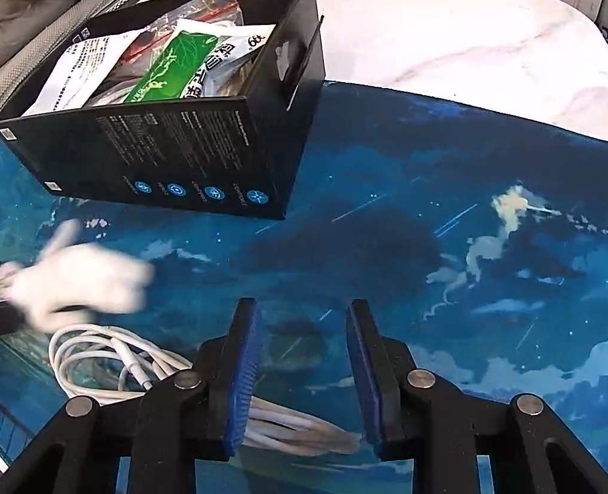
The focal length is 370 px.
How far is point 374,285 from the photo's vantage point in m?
0.146

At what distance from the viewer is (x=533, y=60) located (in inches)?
8.41

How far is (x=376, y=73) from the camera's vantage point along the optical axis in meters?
0.215

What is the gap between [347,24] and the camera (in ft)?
0.839

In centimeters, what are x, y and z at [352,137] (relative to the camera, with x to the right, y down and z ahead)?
(2.5, -5.7, 18.5)

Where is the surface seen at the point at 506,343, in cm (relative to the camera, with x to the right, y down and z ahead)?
(7.9, 3.9, 12.5)

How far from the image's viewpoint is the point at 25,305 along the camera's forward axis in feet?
0.524

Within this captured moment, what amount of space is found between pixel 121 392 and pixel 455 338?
0.436ft

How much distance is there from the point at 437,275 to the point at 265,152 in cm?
8.4

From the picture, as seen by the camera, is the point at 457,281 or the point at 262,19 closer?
the point at 457,281

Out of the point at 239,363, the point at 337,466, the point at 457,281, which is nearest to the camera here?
the point at 239,363

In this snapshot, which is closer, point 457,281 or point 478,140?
point 457,281

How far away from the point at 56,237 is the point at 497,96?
0.286 metres

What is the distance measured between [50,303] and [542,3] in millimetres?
498

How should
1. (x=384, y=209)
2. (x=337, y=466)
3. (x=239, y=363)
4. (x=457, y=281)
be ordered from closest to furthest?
(x=239, y=363) → (x=337, y=466) → (x=457, y=281) → (x=384, y=209)

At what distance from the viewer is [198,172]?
14.8 cm

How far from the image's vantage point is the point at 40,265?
0.174 meters

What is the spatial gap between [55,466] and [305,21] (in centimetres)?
19.4

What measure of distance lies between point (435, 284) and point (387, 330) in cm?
2.7

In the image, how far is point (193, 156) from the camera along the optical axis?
0.138 meters

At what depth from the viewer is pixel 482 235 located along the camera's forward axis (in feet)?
0.487

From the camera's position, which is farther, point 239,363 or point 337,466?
point 337,466

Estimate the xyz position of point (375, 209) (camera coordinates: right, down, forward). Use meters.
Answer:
(0.032, -0.017, 0.163)
